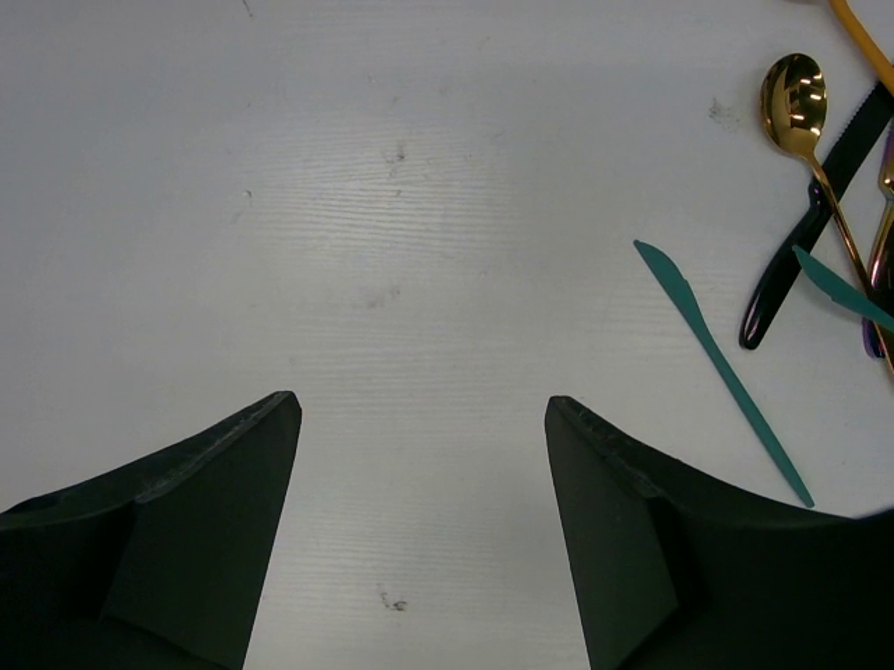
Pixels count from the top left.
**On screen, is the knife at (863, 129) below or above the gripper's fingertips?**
above

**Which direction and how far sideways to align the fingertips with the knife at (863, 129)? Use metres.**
0.252 m right

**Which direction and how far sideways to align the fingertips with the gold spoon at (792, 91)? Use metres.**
0.200 m right

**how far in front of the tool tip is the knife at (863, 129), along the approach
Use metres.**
0.218 m

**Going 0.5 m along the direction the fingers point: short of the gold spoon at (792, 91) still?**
nope

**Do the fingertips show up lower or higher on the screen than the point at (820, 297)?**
lower

